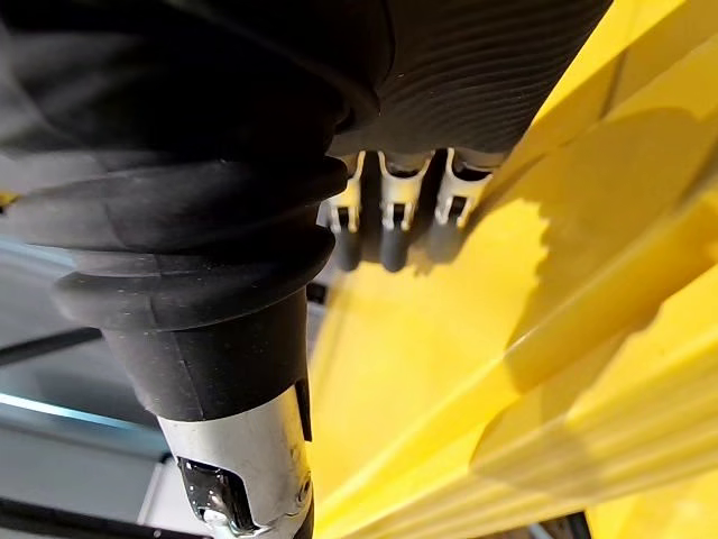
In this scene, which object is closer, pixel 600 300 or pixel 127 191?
pixel 127 191

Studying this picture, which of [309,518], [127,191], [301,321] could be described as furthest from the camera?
[309,518]

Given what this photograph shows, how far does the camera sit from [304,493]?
0.326ft

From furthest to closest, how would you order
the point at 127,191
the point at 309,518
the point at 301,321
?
1. the point at 309,518
2. the point at 301,321
3. the point at 127,191

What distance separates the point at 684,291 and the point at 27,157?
0.418ft

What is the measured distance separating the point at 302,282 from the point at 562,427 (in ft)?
0.26

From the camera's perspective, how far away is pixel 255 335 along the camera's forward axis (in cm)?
6.5

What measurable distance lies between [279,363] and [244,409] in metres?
0.01

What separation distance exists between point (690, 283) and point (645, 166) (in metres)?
0.04

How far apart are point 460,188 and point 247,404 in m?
0.09

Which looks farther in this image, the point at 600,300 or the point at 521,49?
the point at 600,300

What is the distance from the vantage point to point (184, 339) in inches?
2.41

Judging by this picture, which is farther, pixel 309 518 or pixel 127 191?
pixel 309 518

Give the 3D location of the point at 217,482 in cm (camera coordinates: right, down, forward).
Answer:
(-3.2, 4.8, 8.2)

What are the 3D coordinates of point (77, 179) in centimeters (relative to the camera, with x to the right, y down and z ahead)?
(-4.0, -1.5, 4.9)

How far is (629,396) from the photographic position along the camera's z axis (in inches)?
3.10

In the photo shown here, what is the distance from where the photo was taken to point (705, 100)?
87mm

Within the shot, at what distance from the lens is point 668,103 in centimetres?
9.7

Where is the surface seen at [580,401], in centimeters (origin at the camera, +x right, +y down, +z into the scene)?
(5.9, 3.0, 8.6)

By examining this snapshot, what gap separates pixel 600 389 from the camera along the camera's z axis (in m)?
0.08

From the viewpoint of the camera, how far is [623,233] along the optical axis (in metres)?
0.09

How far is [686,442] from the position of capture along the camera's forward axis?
0.09 metres

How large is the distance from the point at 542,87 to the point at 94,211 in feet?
0.28
